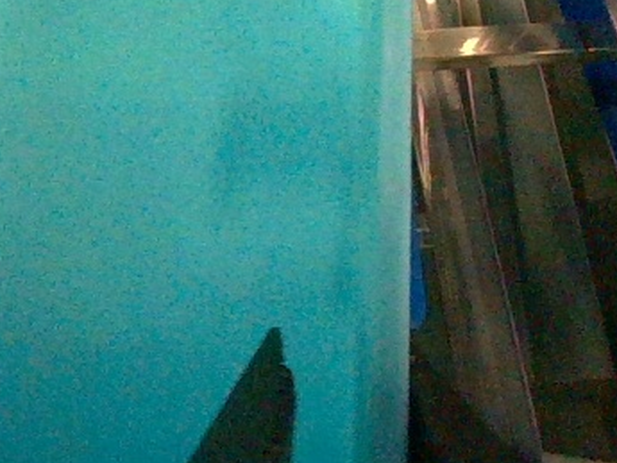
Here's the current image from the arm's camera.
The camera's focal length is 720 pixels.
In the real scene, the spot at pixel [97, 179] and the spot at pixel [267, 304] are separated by 53 mm, point to point.
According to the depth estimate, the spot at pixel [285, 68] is 192 mm from the camera.
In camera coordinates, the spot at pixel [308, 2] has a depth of 192 mm.
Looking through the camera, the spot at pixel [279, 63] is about 192 mm away.
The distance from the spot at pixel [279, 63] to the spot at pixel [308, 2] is 18 mm.
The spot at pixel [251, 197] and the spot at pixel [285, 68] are 39 mm apart.
